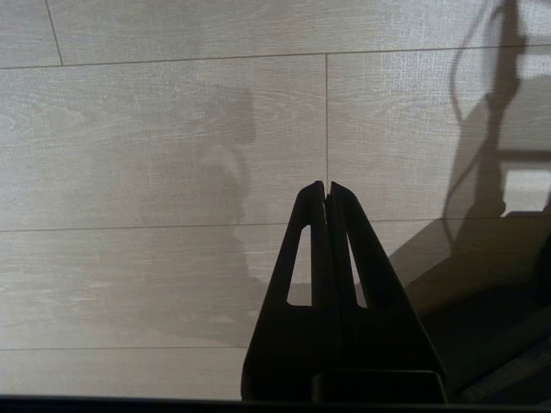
farther one between the surface at (258, 169) and the surface at (62, 383): the surface at (62, 383)
greater camera distance (the surface at (406, 256), the surface at (51, 315)): the surface at (51, 315)
the surface at (78, 133) distance to camera: 17.4 inches
depth of the surface at (279, 67): 15.7 inches
the surface at (477, 120) camera distance: 15.9 inches
